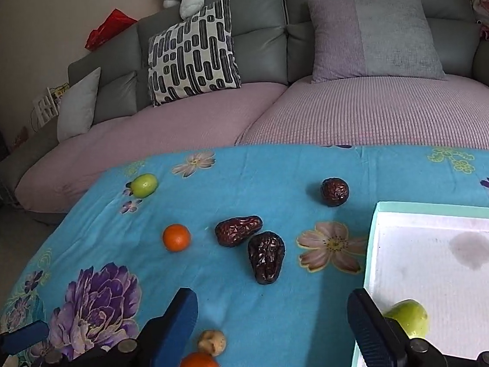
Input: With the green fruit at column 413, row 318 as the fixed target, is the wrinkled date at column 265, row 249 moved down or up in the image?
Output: Down
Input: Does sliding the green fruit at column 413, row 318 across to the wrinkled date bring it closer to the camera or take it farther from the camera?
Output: Farther
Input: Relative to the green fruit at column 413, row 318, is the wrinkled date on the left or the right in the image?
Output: Left
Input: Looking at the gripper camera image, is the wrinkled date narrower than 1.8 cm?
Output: No
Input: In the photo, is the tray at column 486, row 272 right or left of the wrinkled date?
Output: Right
